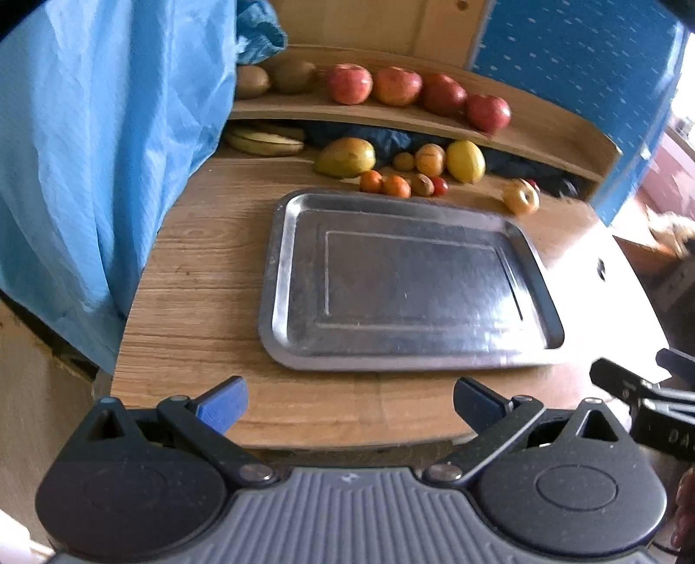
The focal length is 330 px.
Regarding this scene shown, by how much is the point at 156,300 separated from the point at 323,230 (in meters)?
0.179

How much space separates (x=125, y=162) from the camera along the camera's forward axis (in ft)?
0.760

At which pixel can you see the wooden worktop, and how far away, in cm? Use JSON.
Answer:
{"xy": [195, 278], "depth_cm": 27.0}

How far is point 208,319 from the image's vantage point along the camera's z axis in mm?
250

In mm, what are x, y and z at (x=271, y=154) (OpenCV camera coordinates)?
(-104, -195, 386)

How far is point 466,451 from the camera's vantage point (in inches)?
2.64

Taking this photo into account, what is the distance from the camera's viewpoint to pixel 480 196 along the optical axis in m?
0.414

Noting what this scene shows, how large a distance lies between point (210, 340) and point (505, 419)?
225 millimetres

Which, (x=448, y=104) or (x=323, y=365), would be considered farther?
(x=448, y=104)

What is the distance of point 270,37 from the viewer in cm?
30.9

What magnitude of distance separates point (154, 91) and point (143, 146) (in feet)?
0.177

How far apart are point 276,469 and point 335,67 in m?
0.435

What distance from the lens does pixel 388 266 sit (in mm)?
312

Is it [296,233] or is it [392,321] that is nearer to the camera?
[392,321]

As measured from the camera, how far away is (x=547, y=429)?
8.0 cm

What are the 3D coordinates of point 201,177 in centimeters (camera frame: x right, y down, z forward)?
(-18.7, -15.6, 35.3)

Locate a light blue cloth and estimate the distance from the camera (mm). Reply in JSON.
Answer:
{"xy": [100, 143], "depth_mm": 195}

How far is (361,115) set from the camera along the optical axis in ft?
1.195

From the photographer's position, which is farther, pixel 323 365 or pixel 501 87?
pixel 501 87
